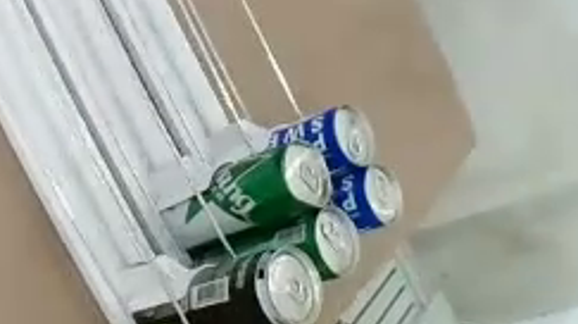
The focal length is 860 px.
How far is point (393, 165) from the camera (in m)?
0.99
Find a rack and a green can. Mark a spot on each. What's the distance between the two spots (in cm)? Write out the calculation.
Rack: pixel (110, 89), depth: about 64.5 cm
Green can: pixel (267, 189), depth: about 59.2 cm
Difference in the image plane: about 15.4 cm
Depth difference = 64.5 - 59.2 = 5.3 cm
Total distance = sqrt(difference in the image plane^2 + depth difference^2) = sqrt(15.4^2 + 5.3^2) = 16.3 cm
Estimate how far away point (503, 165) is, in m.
2.20
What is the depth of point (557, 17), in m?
2.01
